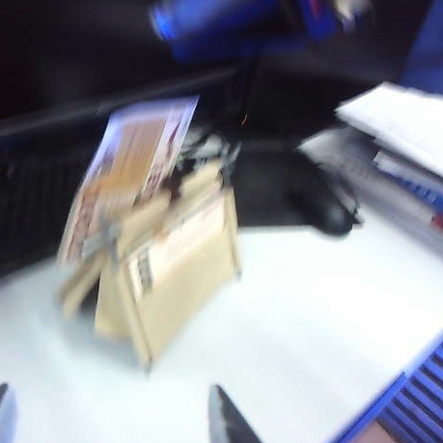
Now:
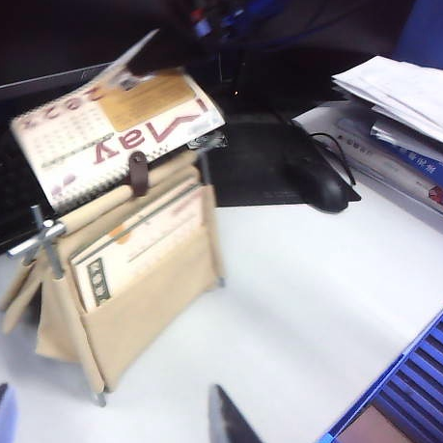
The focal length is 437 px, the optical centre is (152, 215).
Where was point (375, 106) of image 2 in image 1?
[376, 139]
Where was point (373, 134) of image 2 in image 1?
[374, 165]
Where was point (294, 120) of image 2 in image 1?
[300, 147]
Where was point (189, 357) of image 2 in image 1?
[195, 380]
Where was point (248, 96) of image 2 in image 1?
[257, 120]
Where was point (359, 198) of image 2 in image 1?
[361, 223]
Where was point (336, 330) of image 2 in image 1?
[334, 356]
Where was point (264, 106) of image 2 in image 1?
[272, 132]
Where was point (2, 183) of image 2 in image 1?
[23, 211]
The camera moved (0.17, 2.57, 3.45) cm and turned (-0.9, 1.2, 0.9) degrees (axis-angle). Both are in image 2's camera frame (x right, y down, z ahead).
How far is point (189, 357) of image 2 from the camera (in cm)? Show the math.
In image 1: (195, 380)
Lens distortion: small
Corrected for the turn = (195, 380) rotated by (0.9, -1.2, -0.9) degrees = (188, 371)
Parallax in y = 371 − 357 = 14 px
Pixels from centre = 371 − 215 = 156 px
Depth = (focal length × move down − pixels from centre × move ahead) ÷ parallax = (437 × 2.57 − 156 × 3.45) ÷ 14 = (1123.09 − 538.2) ÷ 14 = 584.89 ÷ 14 = 41.8 cm
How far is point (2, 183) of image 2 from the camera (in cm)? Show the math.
In image 1: (23, 211)
Lens distortion: small
Corrected for the turn = (23, 211) rotated by (0.9, -1.2, -0.9) degrees = (13, 206)
Parallax in y = 206 − 183 = 23 px
Pixels from centre = 206 − 215 = -9 px
Depth = (focal length × move down − pixels from centre × move ahead) ÷ parallax = (437 × 2.57 − (-9) × 3.45) ÷ 23 = (1123.09 − (-31.05)) ÷ 23 = 1154.14 ÷ 23 = 50.2 cm
